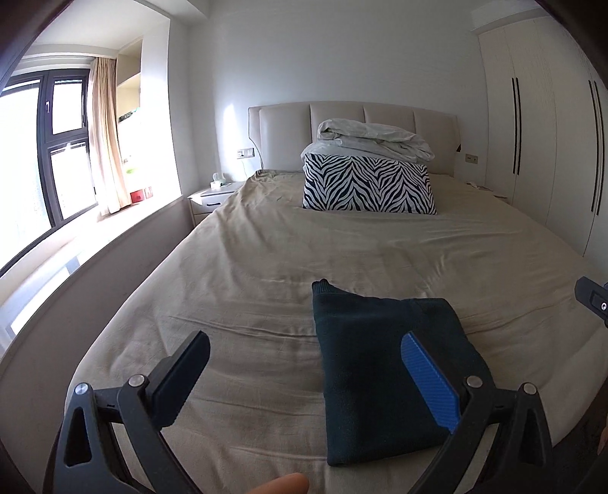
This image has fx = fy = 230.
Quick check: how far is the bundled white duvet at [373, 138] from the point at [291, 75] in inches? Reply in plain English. Straight line: 50.5 inches.
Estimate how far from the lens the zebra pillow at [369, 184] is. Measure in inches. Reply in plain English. Depth: 36.2 inches.
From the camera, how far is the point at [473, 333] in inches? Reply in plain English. I'd estimate 12.8 inches.
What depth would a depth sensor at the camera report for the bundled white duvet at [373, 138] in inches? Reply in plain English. Estimated at 39.4 inches.
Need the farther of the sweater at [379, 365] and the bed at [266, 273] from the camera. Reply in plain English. The bed is farther.
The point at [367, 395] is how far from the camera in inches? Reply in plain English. 9.2 inches from the camera.
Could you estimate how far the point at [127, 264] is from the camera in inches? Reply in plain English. The depth is 45.3 inches.
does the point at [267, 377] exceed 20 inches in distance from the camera Nope.
